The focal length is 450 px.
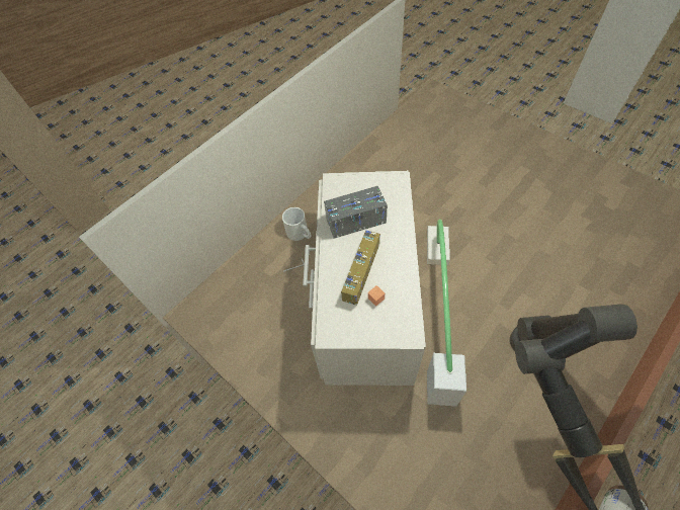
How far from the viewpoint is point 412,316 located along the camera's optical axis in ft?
3.311

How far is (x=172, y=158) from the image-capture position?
2.749 metres

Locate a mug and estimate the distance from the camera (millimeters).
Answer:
(298, 229), 1416 millimeters

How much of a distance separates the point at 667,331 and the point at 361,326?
2.591 ft

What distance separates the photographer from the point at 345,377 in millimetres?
1154

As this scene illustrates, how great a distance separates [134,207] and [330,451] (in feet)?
2.762

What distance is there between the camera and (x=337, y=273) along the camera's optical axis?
1.077m

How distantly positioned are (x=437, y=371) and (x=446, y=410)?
0.526 feet

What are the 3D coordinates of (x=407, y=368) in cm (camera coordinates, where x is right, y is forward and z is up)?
(16.1, 108.2, -27.3)

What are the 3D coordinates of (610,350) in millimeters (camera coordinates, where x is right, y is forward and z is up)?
(721, 1223, -256)

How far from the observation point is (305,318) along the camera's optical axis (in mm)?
1317

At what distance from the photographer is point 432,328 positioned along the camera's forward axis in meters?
1.281

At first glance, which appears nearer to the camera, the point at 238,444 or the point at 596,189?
the point at 596,189

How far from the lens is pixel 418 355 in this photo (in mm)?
1004

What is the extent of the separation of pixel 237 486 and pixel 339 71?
163.4 centimetres

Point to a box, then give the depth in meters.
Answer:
[360,267], 1.029 meters

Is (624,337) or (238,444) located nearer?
(624,337)

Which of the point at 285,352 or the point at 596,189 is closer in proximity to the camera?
the point at 285,352

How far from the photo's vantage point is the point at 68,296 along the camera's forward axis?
225.8cm
